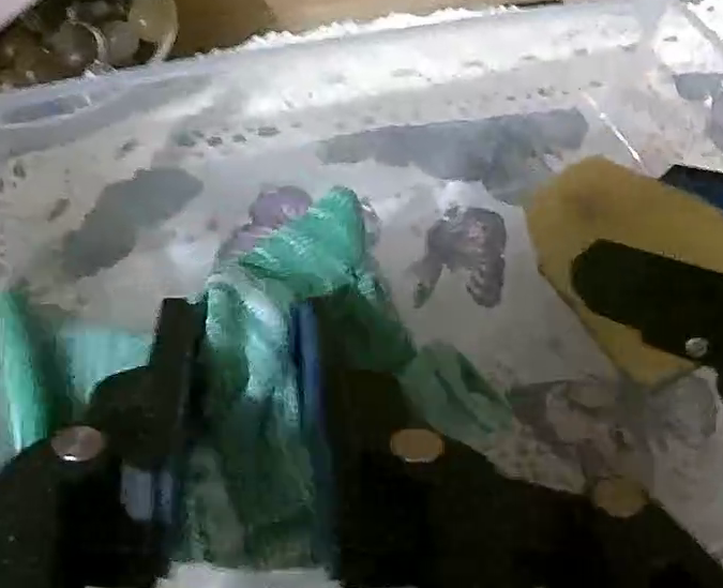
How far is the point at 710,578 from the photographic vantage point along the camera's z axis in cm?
6.0

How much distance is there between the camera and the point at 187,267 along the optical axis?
20.7 cm

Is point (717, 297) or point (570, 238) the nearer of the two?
point (717, 297)

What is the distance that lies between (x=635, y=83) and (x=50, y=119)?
10.16 inches

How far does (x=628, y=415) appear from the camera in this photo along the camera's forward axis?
7.88 inches

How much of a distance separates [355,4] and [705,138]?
0.192 meters

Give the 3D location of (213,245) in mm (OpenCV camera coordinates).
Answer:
(-49, -16, 213)

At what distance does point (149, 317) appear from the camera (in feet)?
0.641

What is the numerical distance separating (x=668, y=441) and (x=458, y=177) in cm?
12.4

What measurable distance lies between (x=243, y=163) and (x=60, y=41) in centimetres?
7.9

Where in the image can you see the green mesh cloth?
[256,319]

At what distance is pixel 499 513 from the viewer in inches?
2.83

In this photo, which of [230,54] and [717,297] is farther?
[230,54]

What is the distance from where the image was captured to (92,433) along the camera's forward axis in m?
0.077

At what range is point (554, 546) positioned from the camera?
7.2cm

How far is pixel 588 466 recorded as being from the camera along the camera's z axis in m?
0.189

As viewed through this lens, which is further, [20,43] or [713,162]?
[713,162]

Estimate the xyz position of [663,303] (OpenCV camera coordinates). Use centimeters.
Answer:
(6.3, 0.5, 12.7)
